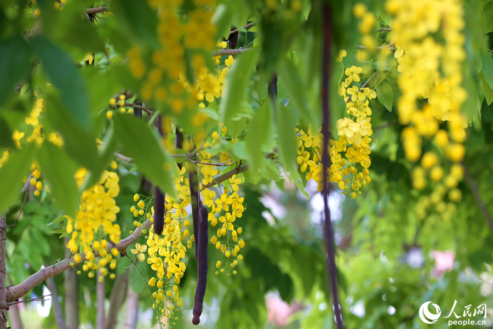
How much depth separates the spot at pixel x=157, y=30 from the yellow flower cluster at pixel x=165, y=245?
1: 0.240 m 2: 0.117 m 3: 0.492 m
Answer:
3
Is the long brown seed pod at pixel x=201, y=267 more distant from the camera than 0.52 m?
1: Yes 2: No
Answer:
1
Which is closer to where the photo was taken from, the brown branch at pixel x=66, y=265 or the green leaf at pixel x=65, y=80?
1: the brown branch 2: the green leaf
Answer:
2
